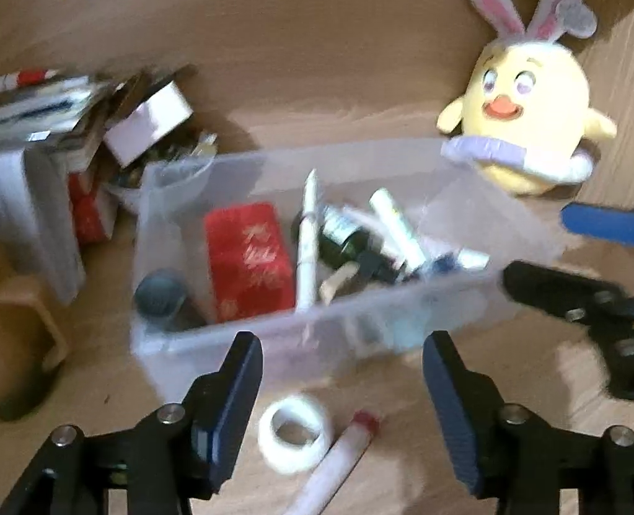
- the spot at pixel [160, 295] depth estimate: 0.153 m.
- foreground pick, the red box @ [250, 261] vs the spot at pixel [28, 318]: The spot at pixel [28, 318].
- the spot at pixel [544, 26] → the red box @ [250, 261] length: 0.396 m.
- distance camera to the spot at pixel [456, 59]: 0.395 m.
